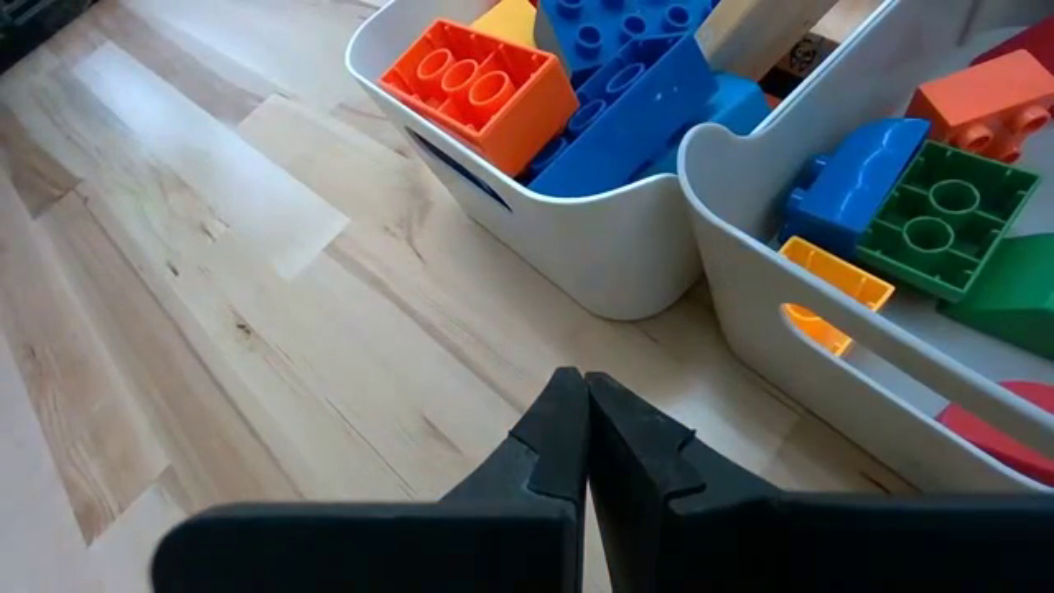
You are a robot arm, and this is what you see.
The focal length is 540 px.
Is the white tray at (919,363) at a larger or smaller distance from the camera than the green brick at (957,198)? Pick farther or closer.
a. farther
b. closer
b. closer
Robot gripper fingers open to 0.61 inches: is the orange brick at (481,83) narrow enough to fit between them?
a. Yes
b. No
b. No
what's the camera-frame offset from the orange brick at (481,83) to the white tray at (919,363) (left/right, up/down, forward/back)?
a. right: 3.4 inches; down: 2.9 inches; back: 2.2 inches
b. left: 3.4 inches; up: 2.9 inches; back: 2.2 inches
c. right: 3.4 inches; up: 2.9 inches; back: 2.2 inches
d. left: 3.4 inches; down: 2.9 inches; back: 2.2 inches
a. right: 3.4 inches; down: 2.9 inches; back: 2.2 inches
